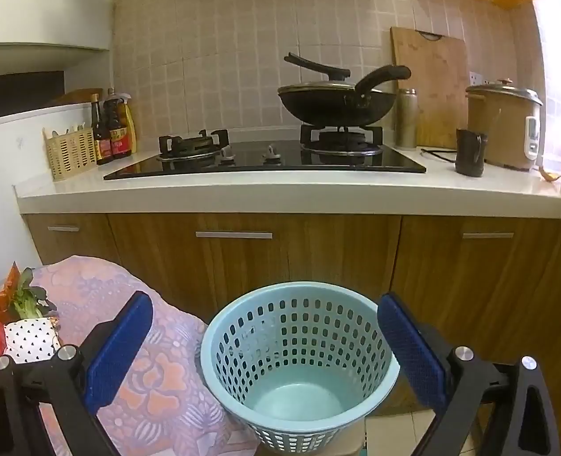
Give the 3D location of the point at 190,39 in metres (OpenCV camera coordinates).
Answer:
(-0.338, -0.726, 0.826)

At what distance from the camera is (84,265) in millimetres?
398

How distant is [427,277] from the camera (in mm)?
489

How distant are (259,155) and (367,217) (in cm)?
30.1

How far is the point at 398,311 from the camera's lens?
9.1cm

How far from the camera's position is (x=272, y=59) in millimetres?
845

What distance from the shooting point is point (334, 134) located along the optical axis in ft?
2.211

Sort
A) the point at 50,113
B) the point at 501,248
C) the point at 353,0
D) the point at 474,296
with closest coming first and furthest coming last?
the point at 501,248
the point at 474,296
the point at 50,113
the point at 353,0

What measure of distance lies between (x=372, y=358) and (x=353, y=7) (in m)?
1.062

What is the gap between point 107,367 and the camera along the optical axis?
0.212 ft

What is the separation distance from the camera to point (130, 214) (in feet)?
1.645

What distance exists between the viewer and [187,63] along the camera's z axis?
87.0cm

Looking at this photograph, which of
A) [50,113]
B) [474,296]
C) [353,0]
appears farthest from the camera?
[353,0]

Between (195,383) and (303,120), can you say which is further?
(303,120)

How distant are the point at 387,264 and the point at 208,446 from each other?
1.379ft

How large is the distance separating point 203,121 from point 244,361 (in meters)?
0.867

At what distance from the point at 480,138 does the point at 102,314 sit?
27.90 inches

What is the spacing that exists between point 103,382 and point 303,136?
713mm

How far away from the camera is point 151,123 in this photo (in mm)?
984

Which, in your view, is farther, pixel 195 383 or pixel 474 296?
pixel 474 296

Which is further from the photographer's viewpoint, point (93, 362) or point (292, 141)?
point (292, 141)

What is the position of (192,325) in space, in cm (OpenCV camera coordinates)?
(-11.8, 13.4, 34.3)

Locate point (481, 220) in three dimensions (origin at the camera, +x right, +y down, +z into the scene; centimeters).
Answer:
(38.3, -1.2, 41.8)
